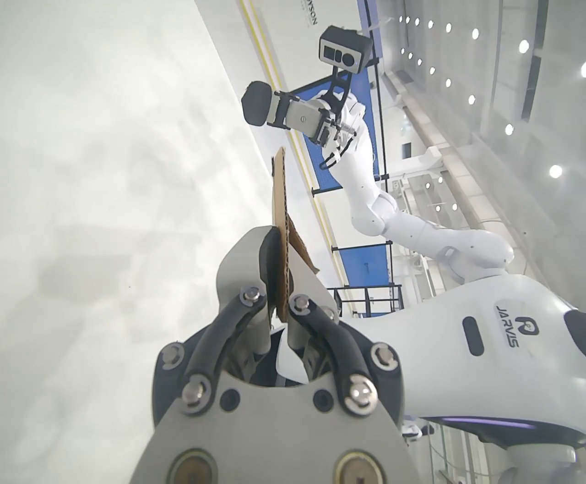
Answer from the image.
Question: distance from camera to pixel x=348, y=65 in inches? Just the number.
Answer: 11.4

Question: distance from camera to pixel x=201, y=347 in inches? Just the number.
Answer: 2.8

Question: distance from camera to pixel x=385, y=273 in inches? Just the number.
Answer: 169.2

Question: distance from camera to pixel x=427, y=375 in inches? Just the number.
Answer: 15.1

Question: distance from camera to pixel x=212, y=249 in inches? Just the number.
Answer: 17.1

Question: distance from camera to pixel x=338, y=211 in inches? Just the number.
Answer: 160.4

